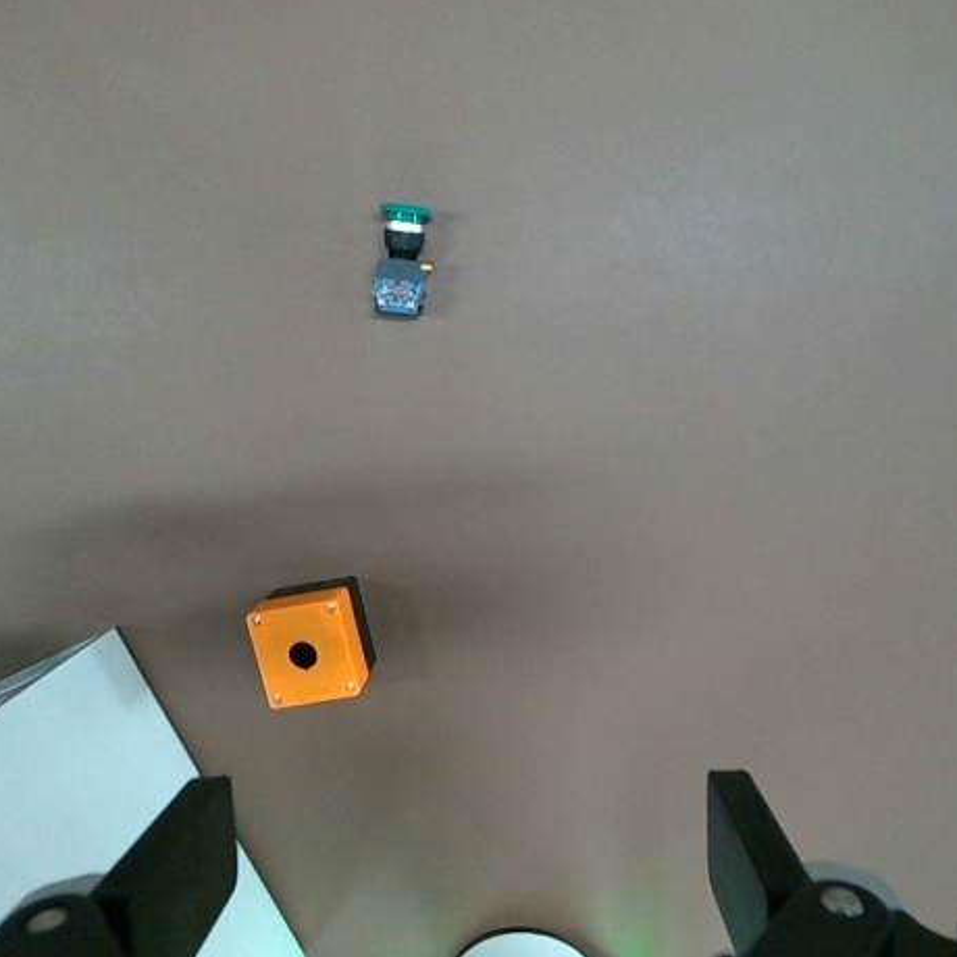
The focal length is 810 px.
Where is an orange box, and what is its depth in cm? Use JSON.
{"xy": [308, 627], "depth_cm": 60.7}
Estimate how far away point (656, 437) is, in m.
0.631
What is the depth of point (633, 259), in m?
0.605
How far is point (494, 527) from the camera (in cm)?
65.0
